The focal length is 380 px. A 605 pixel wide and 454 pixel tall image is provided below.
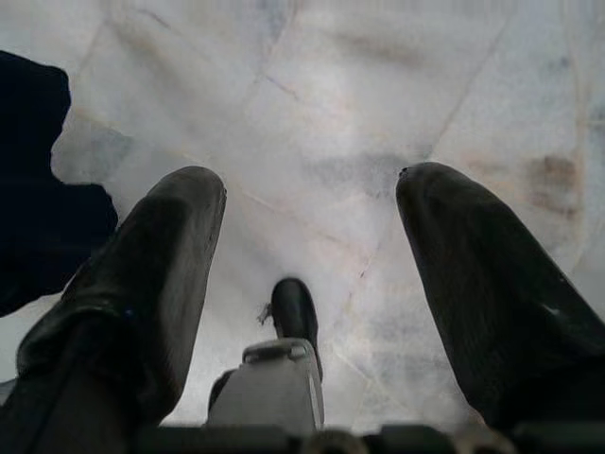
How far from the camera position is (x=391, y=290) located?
63.5 centimetres

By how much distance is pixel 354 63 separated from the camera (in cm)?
64.0

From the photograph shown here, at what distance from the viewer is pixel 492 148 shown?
64.5 cm

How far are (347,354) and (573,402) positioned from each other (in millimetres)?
604

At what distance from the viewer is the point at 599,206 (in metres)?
0.654

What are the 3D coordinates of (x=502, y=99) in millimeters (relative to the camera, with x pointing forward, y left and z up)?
(645, -338, 206)

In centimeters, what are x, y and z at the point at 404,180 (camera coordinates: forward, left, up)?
(10.3, -2.7, 1.1)

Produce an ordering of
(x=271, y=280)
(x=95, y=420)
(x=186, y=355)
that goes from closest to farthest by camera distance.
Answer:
(x=95, y=420)
(x=186, y=355)
(x=271, y=280)

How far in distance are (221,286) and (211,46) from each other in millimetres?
402

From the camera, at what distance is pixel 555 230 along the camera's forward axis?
2.138 feet

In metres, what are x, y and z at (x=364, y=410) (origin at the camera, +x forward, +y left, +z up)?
(0.641, -0.103, -0.321)

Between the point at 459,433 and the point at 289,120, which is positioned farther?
the point at 289,120

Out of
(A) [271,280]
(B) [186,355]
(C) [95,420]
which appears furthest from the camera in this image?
(A) [271,280]

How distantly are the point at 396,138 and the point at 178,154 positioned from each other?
1.209 feet

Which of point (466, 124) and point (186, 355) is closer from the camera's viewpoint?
point (186, 355)

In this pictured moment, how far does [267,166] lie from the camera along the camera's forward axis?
63.8cm

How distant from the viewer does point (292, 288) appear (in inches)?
24.07

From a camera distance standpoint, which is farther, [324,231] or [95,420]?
[324,231]

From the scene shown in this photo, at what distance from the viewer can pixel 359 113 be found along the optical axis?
2.098 ft

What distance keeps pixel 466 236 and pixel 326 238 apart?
56.8 cm

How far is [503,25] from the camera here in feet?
2.114

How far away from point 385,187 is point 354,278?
160 mm

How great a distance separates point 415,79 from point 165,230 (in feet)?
2.154
